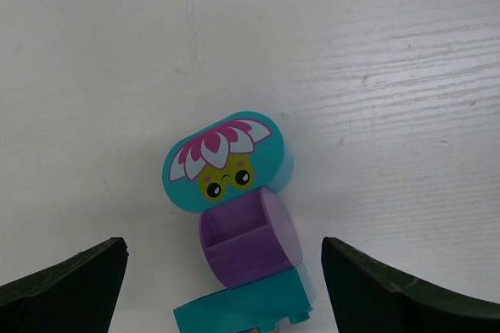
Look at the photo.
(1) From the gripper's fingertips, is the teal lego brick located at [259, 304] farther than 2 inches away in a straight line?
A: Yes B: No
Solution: B
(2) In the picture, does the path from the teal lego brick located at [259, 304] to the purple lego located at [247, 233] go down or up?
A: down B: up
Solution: B
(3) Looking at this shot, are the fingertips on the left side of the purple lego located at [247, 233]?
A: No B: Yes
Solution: B
